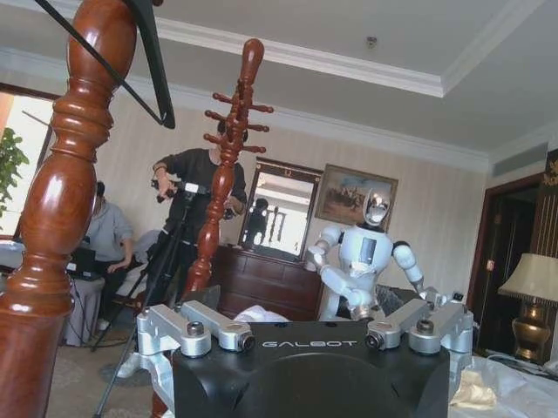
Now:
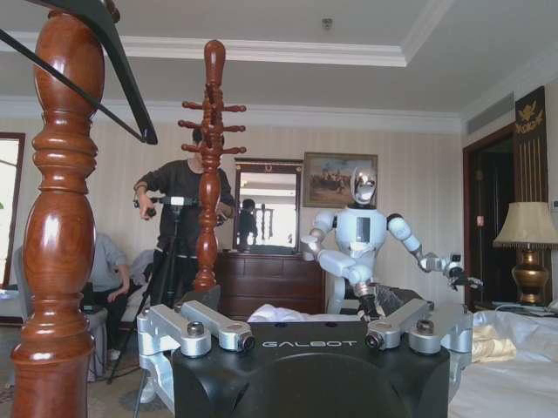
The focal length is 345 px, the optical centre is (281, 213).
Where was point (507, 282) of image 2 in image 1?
[506, 333]
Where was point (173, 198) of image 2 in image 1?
[187, 185]
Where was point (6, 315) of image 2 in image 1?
[8, 266]
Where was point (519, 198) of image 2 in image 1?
[533, 250]
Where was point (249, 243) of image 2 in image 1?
[256, 243]
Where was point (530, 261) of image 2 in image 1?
[533, 316]
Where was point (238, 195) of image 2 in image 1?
[253, 193]
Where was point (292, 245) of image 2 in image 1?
[297, 252]
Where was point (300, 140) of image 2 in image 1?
[324, 151]
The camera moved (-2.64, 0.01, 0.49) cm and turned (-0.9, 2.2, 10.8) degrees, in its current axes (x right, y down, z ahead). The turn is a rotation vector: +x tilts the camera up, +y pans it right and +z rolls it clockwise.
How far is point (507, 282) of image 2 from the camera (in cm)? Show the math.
Match in image 1: (506, 333)
Lens distortion: small
With the camera's turn undone = (506, 333) rotated by (0.9, -2.2, -10.8) degrees = (504, 282)
Shift in x = 504 − 507 = -3 px, too small to triangulate
Depth by eye ≈ 351.6 cm
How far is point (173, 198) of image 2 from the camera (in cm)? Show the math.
Match in image 1: (187, 185)
Lens distortion: small
With the camera's turn undone = (187, 185) rotated by (0.9, -2.2, -10.8) degrees = (168, 199)
Shift in x = 168 − 173 = -5 px, too small to triangulate
Depth by eye ≈ 213.5 cm
